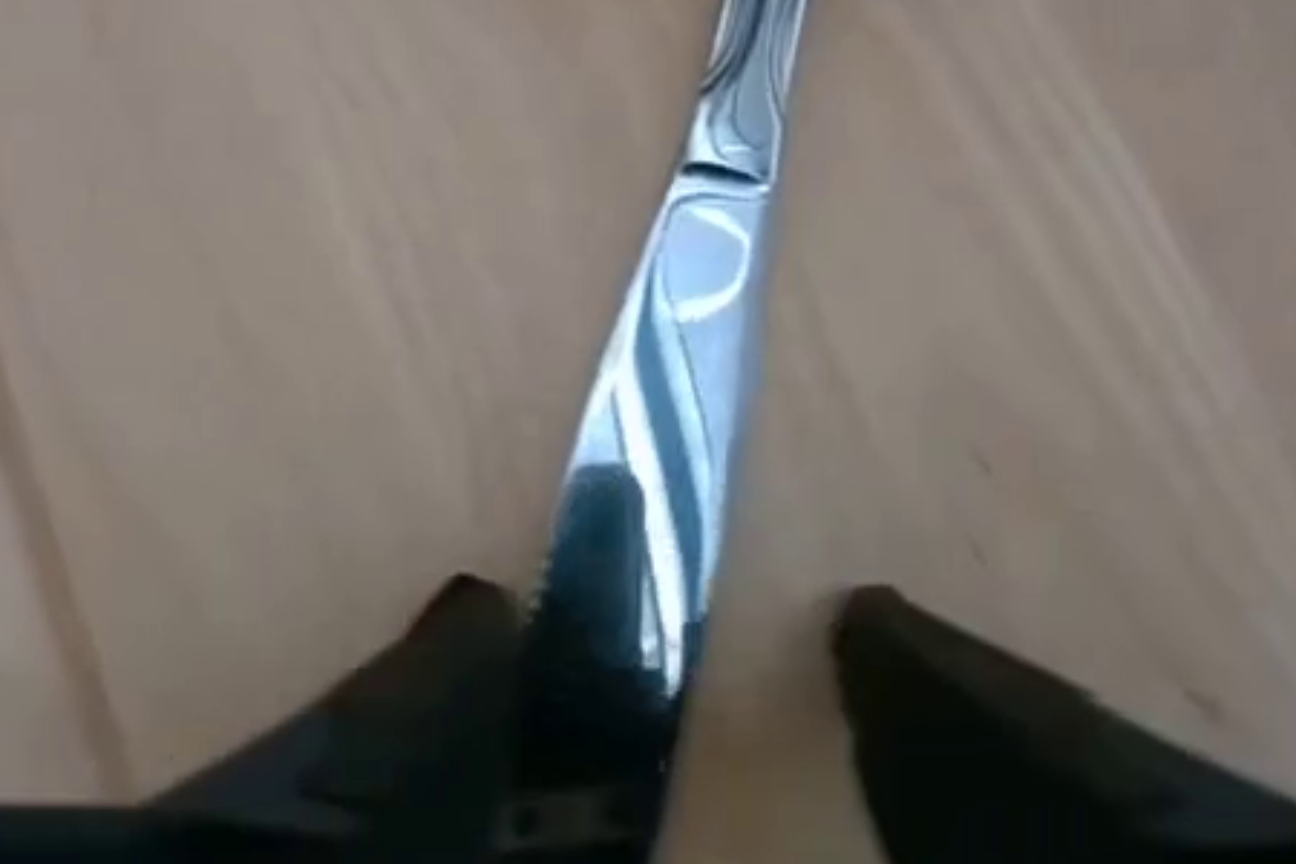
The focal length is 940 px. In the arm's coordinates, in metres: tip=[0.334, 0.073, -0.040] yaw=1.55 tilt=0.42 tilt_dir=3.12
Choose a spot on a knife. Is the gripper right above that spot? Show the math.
Knife: at (635, 548)
Spot straight below the gripper: (683, 612)
Offset right in the image ≈ -0.007 m
Offset up in the image ≈ 0.008 m
Image right, in the arm's axes = (cos(yaw), sin(yaw)) = (cos(1.55), sin(1.55)) = (0.021, 1.000)
Image up, in the arm's axes = (-sin(yaw), cos(yaw)) = (-1.000, 0.021)
Move = offset right × image right + offset up × image up = -0.007 × (0.021, 1.000) + 0.008 × (-1.000, 0.021) = (-0.008, -0.007) m
Target = tip + move = (0.334, 0.073) + (-0.008, -0.007) = (0.326, 0.066) m
Length of the move = √((-0.008)² + (-0.007)²) = 0.011 m
Lined up (within 0.02 m)? 0.011 < 0.02, so yes
